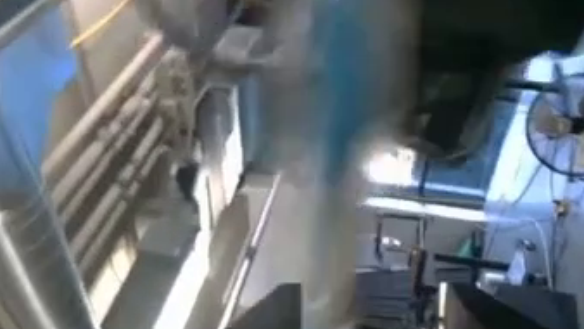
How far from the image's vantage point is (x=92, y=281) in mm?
3481

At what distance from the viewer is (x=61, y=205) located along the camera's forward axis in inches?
122.82

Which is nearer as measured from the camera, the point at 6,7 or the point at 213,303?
the point at 6,7

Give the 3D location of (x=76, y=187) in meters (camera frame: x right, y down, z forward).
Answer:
(-1.205, 0.136, 3.237)

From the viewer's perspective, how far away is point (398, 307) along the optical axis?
4139 millimetres

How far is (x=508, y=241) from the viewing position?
14.204 feet

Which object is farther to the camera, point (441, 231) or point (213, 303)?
point (441, 231)

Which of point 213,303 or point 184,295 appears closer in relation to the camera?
point 184,295

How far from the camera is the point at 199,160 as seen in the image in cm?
419.4

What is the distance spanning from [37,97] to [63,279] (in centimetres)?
79.1

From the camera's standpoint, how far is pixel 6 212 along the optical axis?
6.805 feet

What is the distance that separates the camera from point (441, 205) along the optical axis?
480.1cm

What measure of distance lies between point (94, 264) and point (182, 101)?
135.5 cm

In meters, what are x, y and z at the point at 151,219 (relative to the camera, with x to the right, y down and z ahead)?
(-0.971, 0.384, 3.955)

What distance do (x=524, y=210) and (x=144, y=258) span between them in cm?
285.1

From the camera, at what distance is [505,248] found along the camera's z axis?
4373 millimetres

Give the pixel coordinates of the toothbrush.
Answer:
[329, 40]

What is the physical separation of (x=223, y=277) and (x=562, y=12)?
428.4cm
